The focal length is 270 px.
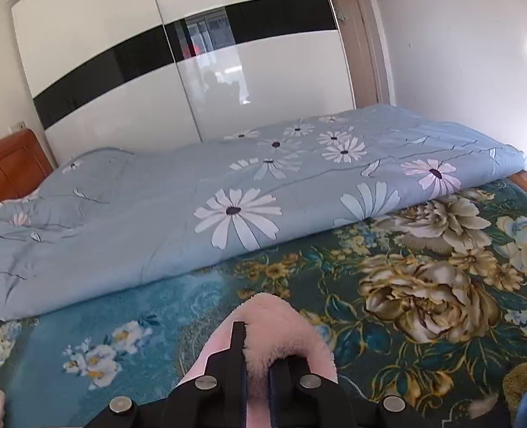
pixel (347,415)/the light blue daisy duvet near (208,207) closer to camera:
Pixel (347,415).
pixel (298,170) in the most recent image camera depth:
0.715 m.
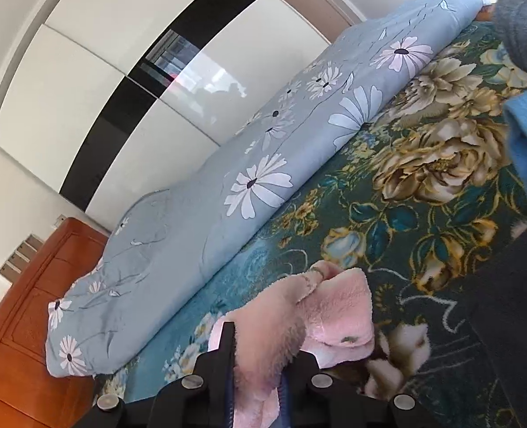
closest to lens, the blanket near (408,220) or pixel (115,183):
The blanket near (408,220).
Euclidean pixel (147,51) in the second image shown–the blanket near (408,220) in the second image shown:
1.791 m.
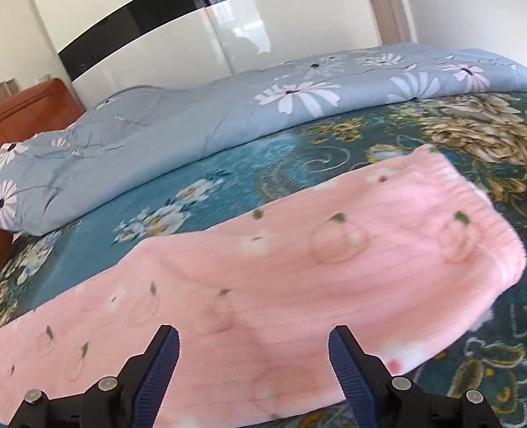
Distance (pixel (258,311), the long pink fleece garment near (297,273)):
0.039 m.
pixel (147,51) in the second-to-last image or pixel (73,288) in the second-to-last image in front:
Pixel (73,288) in the second-to-last image.
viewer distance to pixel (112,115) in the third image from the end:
1.496 m.
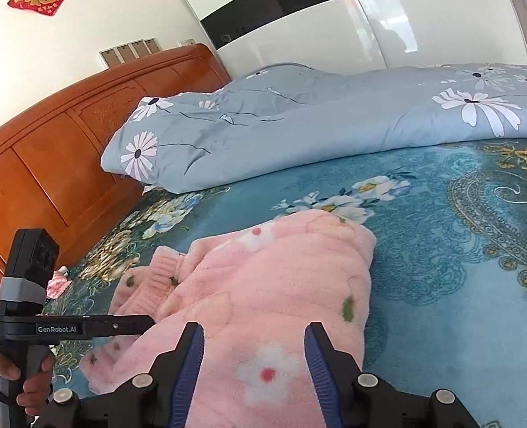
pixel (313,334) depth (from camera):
0.101 m.
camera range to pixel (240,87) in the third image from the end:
1.619 m.
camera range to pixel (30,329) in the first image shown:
0.483 m.
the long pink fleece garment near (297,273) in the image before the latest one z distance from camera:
0.192 m.
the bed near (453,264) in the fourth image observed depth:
0.223 m.
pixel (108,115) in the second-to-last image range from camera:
1.009 m.
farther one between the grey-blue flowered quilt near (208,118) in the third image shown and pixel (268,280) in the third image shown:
The grey-blue flowered quilt near (208,118) in the third image shown.
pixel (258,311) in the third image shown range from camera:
0.176 m.
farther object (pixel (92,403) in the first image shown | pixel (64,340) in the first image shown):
Pixel (64,340) in the first image shown.
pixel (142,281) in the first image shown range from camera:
0.525 m.
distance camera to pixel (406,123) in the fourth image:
0.452 m.
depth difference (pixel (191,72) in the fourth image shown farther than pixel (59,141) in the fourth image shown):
0.599 m.
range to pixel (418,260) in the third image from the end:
0.249 m.
